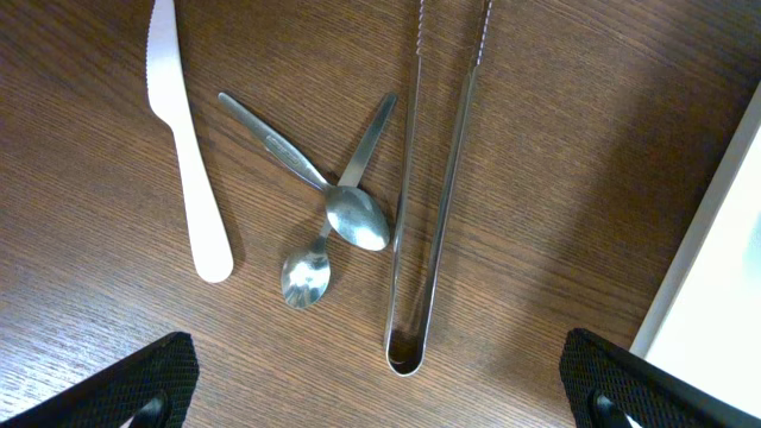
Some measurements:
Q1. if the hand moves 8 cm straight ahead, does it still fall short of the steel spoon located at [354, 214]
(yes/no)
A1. yes

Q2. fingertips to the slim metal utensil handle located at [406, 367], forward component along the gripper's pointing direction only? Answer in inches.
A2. 3.8 in

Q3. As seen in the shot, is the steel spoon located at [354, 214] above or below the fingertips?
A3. above

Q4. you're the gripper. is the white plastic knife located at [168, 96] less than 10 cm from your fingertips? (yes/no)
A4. no

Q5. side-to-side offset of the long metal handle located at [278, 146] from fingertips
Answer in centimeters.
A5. 6.0 cm to the left

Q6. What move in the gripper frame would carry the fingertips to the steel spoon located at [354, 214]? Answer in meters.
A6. 0.014 m to the left, 0.024 m down, 0.127 m forward

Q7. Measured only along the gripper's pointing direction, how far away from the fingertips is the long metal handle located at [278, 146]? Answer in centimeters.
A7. 15.3 cm

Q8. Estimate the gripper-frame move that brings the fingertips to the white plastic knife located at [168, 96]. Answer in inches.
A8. 4.9 in to the left, 1.4 in up, 6.4 in forward

